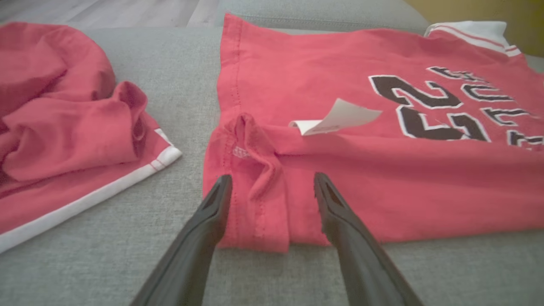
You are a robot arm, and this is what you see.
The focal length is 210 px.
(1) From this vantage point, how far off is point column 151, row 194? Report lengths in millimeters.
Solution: Maybe 121 mm.
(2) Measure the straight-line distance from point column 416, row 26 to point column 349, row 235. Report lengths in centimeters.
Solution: Looks like 64.2 cm.
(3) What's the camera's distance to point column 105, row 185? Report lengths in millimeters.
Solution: Maybe 114 mm.
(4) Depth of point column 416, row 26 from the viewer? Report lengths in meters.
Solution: Looks like 0.491 m.
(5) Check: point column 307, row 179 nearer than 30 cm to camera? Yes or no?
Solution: yes
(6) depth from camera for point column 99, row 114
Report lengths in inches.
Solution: 4.9 in or so.
